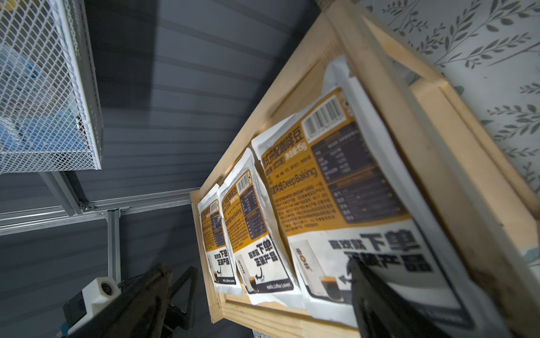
Q1. To aim the TCP right at the yellow-orange-label white coffee pouch at pixel (x=351, y=207), is that up or down in the image?
A1. Up

Q2. Gripper needs to go left or right to reach the yellow-orange-label white coffee pouch at pixel (x=351, y=207)?
A2. Right

Q3. what depth is the yellow-orange-label white coffee pouch at pixel (x=351, y=207) at
A3. ~9.6 cm

